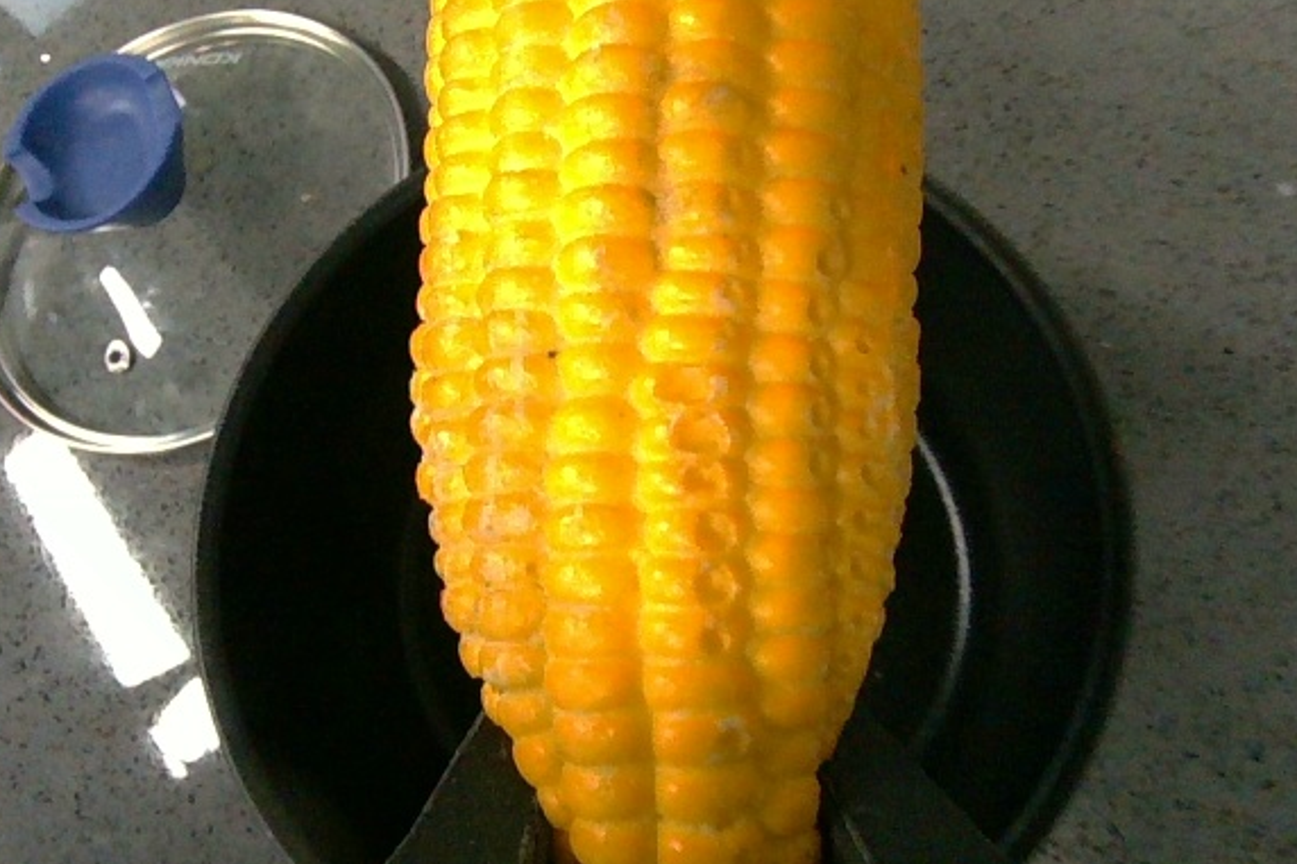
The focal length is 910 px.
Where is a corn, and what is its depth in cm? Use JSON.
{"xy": [674, 404], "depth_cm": 6.9}
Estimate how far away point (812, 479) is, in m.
0.071
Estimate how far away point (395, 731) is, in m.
0.217
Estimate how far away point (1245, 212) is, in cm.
23.6
